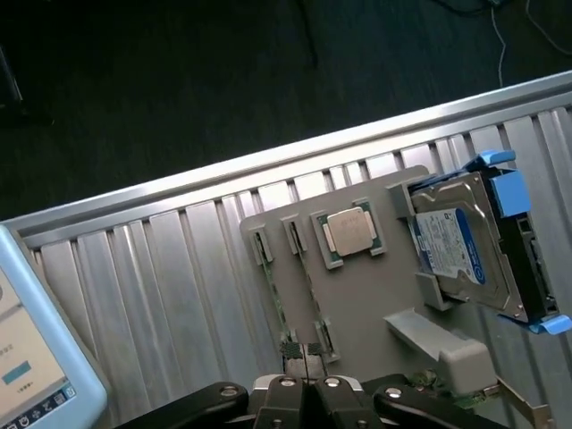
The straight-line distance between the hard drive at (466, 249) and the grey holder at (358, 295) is 0.13 m.
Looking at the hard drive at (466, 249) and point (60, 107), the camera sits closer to the hard drive at (466, 249).
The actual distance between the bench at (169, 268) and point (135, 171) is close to 0.95 m.
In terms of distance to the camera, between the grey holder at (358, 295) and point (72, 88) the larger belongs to point (72, 88).
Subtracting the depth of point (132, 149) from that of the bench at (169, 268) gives -0.85 m.
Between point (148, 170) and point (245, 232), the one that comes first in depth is point (245, 232).
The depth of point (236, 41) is 1.26 m.
